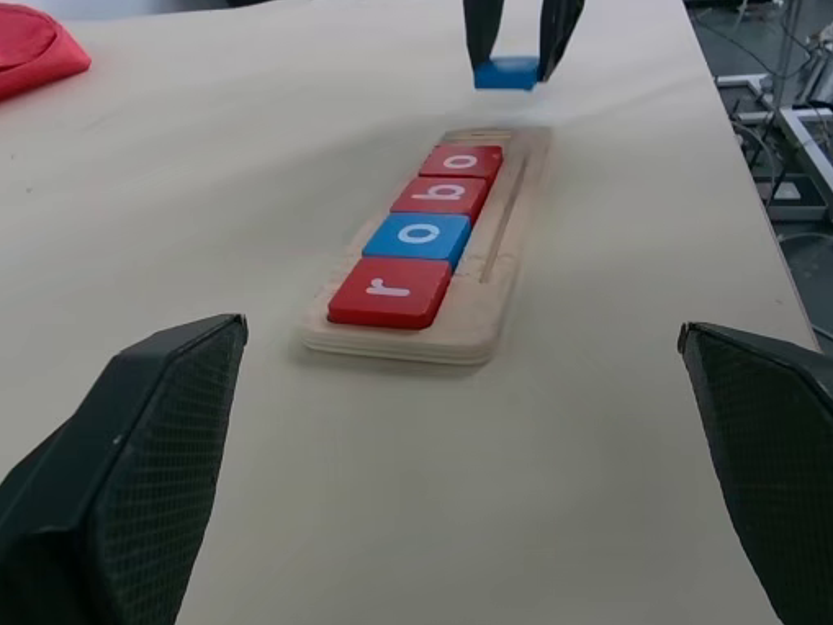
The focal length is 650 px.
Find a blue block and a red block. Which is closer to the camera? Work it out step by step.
Blue block: at (421, 236), depth ≈ 20.5 cm
Red block: at (449, 159), depth ≈ 25.7 cm
Compare the depths: 20.5 < 25.7
Closer: blue block
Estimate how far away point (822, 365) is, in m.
0.074
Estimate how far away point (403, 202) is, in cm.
22.9
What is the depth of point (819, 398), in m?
0.069
